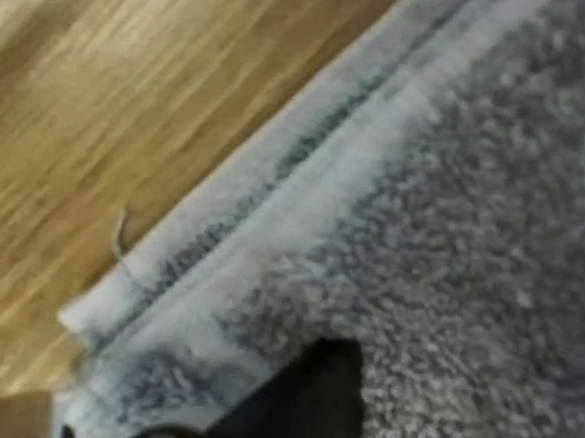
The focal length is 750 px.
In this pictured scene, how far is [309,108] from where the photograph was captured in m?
0.136

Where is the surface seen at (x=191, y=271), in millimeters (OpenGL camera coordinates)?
(-19, -10, -147)

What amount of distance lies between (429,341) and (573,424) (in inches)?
1.28

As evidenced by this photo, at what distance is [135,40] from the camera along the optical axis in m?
0.139

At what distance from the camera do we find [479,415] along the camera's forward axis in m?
0.142

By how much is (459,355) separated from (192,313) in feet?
0.170

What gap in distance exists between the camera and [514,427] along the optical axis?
0.464 ft

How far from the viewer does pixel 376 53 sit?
0.130 meters

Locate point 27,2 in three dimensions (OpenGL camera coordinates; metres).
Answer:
(-0.045, 0.037, -0.140)

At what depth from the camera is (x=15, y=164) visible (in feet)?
0.495

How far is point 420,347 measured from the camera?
0.463ft

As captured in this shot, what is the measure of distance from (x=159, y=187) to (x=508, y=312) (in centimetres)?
7.0

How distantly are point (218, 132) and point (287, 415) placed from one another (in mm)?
54

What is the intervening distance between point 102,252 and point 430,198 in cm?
6.6

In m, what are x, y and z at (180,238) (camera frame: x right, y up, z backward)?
(-0.021, -0.004, -0.147)

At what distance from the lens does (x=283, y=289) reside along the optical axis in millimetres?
142

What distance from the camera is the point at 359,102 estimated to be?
0.433 ft

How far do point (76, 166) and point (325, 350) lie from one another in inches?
2.29
